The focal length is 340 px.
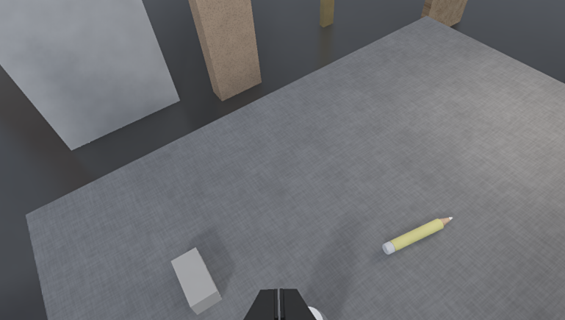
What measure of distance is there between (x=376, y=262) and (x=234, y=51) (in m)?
1.278

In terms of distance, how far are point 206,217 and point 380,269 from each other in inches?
10.35

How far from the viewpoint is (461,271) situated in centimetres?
45.8

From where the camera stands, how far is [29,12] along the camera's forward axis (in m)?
1.129

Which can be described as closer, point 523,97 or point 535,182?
point 535,182

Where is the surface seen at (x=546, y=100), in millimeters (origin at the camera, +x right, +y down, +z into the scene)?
(488, -110, 644)

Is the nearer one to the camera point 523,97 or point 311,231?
point 311,231

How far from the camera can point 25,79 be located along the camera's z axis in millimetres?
1246

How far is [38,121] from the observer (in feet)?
5.485

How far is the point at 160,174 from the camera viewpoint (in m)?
0.589

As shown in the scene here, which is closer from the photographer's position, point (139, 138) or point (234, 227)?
point (234, 227)

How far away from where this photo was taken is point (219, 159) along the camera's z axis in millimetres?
602

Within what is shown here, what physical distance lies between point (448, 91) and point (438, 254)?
0.347 meters

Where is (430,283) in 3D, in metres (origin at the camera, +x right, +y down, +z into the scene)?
(0.191, 0.160, 0.451)

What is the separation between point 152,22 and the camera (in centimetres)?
220.2

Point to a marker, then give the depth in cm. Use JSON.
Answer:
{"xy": [414, 235], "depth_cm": 47.7}

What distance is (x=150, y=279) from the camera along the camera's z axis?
475 millimetres

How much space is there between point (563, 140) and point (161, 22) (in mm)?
2210

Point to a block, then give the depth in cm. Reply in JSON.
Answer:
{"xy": [195, 281], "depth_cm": 43.6}
